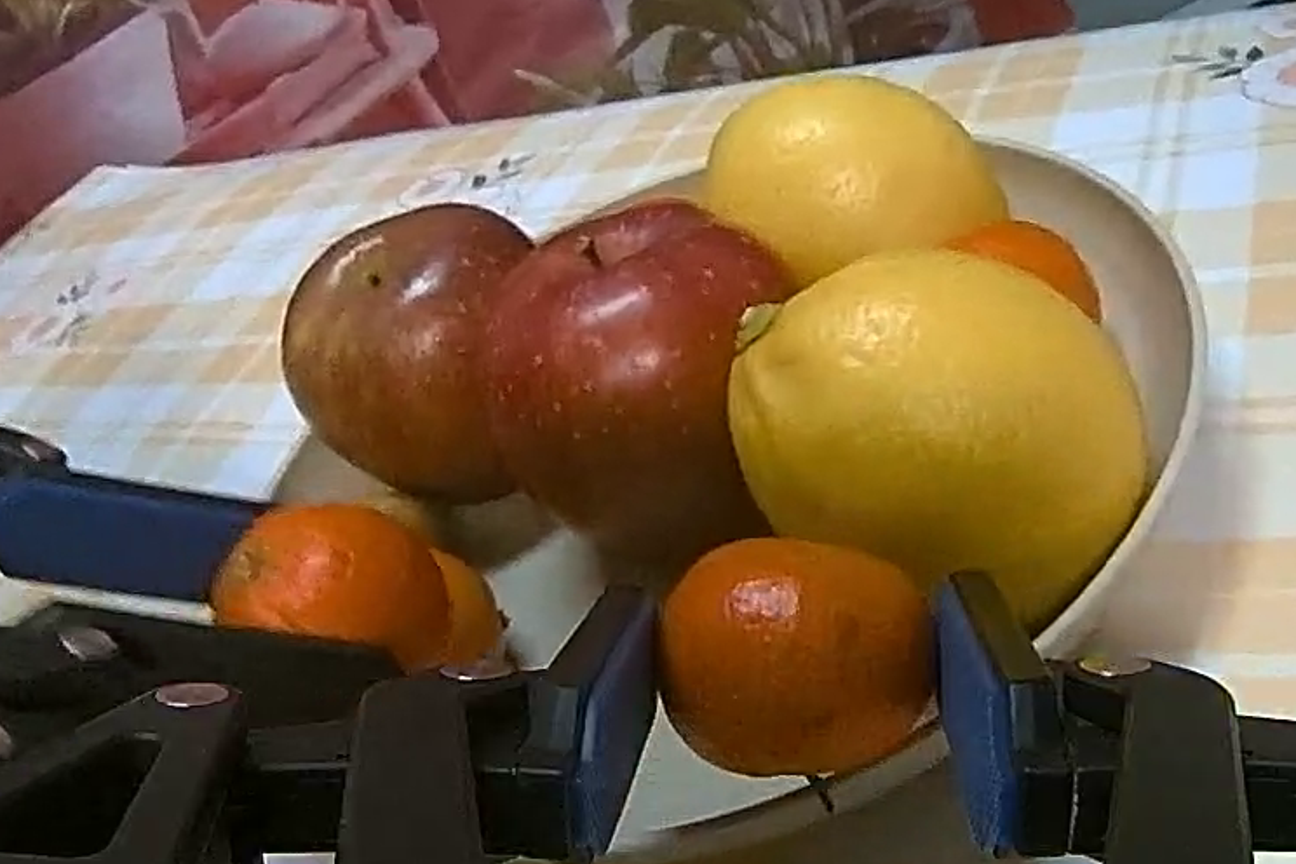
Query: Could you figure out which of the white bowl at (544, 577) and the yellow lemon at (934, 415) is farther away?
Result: white bowl
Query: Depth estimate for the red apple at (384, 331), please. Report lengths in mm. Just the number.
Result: 247
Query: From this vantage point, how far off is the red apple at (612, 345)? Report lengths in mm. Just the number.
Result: 208
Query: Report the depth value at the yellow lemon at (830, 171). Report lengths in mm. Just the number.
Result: 251
